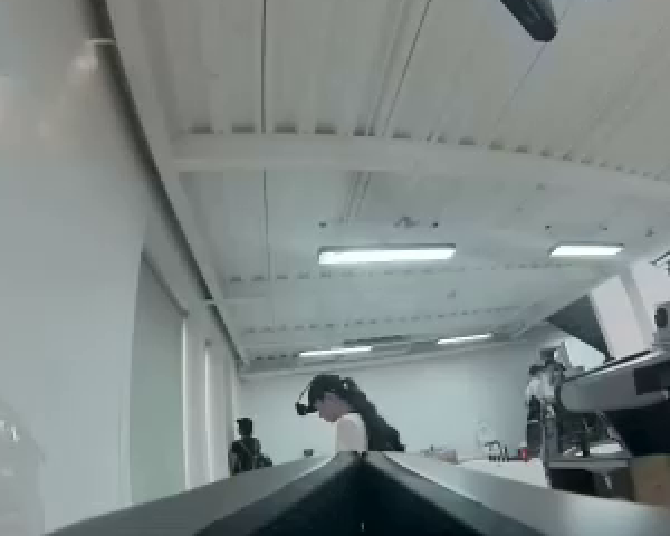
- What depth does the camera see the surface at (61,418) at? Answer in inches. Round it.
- About 33 inches from the camera.
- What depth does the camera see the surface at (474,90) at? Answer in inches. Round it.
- About 71 inches from the camera.
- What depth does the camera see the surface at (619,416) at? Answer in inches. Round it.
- About 7 inches from the camera.
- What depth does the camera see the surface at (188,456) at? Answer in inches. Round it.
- About 101 inches from the camera.
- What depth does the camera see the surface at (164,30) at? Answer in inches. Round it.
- About 52 inches from the camera.
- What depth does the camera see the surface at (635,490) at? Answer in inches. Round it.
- About 51 inches from the camera.
